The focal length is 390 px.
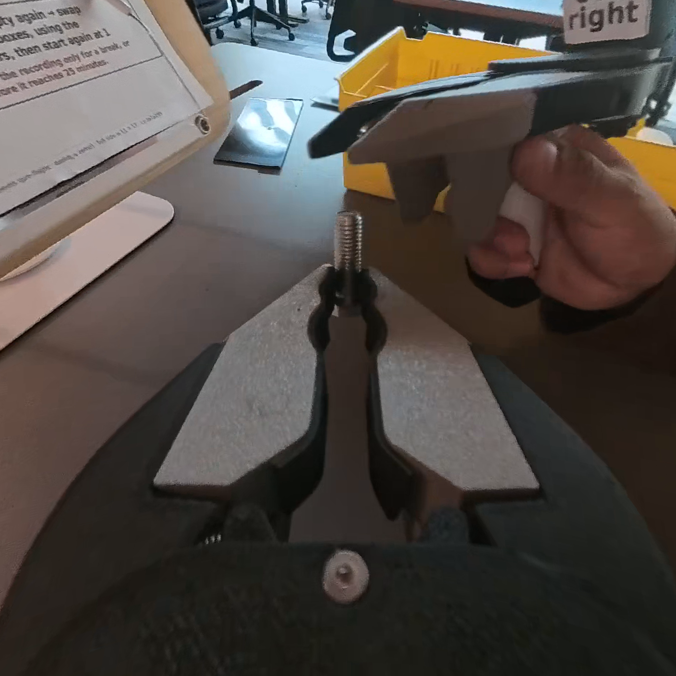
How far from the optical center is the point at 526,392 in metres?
0.082

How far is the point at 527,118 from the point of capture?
0.396 ft

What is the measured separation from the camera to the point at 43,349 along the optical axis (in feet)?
0.812

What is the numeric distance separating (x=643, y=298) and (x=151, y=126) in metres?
0.325

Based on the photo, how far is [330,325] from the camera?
270 millimetres

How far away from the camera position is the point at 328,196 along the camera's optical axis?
0.374m

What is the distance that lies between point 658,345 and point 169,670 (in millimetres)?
317

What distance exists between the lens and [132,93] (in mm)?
234

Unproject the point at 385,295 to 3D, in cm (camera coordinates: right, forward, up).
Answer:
(1.4, 11.2, 1.3)

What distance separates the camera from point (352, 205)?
1.197 feet

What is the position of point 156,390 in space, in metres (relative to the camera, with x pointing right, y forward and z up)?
(-0.106, 0.234, -0.028)

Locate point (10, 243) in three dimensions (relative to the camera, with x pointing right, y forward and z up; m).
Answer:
(-0.146, 0.175, 0.044)

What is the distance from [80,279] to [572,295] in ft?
1.072

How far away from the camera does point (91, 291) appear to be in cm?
28.0

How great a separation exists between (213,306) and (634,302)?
10.76 inches

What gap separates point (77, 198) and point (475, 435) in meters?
0.219

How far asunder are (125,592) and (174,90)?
0.301 meters

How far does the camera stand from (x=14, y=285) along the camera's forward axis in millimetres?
275
